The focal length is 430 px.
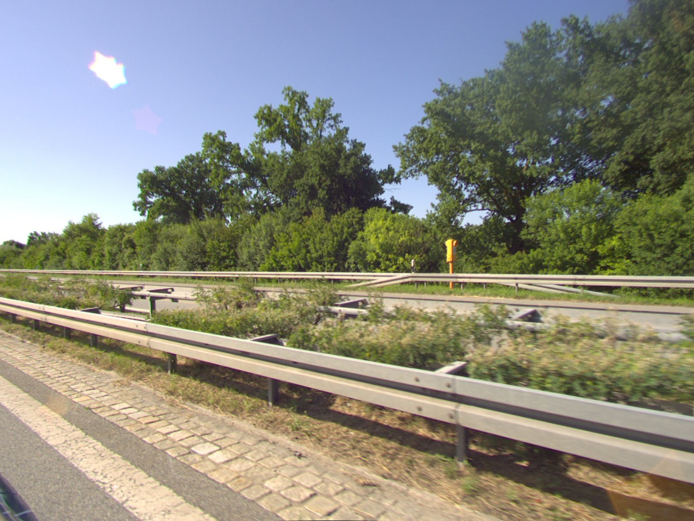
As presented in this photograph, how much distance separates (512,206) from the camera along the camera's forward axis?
3046 cm

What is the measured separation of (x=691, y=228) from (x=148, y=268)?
3823 centimetres

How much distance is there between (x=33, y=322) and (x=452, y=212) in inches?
868

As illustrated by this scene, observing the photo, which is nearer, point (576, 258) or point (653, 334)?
point (653, 334)

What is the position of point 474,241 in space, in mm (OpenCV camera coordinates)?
(7938, -1162, 27277)

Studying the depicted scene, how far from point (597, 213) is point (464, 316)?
1531 cm

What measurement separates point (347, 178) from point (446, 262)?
20.5m

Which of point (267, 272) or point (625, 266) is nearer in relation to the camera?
point (625, 266)

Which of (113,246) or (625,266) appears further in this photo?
(113,246)

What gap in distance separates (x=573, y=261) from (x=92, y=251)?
48.1m

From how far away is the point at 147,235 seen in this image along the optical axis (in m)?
38.1

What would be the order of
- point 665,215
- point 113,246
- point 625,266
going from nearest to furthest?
point 665,215, point 625,266, point 113,246

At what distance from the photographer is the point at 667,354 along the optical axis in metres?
2.53

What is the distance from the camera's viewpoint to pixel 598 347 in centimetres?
311

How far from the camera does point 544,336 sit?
11.4 feet

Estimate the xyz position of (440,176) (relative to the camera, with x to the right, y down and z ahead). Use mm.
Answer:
(5422, -4758, 25453)

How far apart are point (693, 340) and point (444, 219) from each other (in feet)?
77.2

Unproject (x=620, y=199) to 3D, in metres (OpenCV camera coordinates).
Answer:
(10.33, -2.24, 16.75)

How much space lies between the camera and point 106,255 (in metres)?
43.0

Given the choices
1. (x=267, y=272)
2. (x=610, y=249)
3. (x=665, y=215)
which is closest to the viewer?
(x=665, y=215)

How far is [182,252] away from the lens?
34119 millimetres

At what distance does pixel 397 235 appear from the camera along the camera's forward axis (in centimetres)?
2191

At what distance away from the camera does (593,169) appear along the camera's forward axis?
1053 inches
